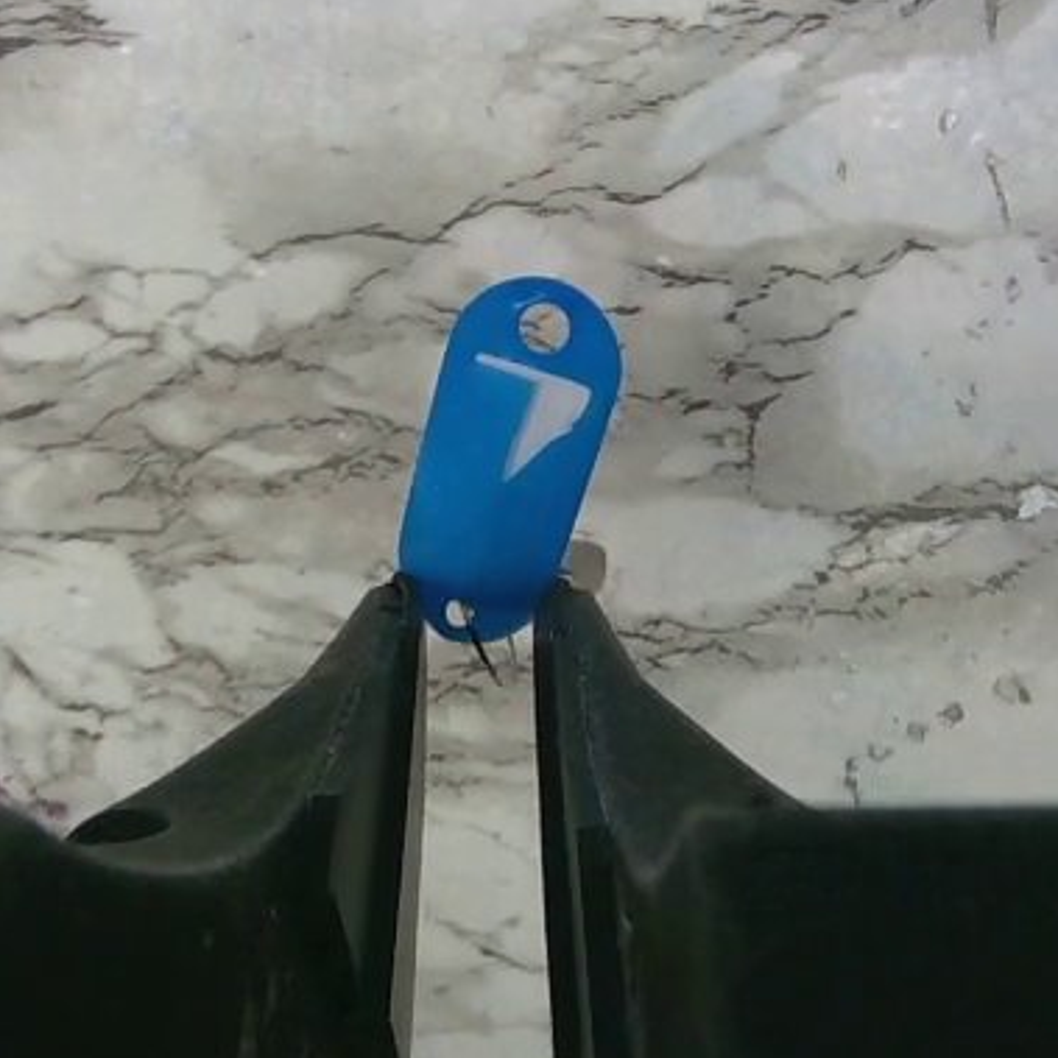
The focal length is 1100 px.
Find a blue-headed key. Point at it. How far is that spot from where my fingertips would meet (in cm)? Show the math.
Where the fingertips would meet: at (493, 615), depth ≈ 14.9 cm
Blue-headed key: at (517, 414), depth ≈ 13.6 cm
Forward = object depth - fingertip depth = 13.6 - 14.9 = -1.3 cm
Right of the fingertips ≈ 0.4 cm
Down from the fingertips ≈ -2.7 cm
Distance = sqrt(forward^2 + right^2 + down^2) = sqrt((-1.3)^2 + 0.4^2 + (-2.7)^2) = 3.0 cm
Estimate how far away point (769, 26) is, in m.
0.184
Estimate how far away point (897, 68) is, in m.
0.183
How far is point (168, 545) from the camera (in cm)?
22.8
